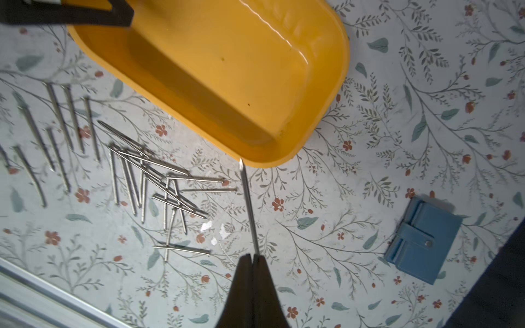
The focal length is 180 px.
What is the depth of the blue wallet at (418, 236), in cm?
25.9
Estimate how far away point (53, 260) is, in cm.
23.4
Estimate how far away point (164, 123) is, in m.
0.233
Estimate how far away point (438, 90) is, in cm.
27.4
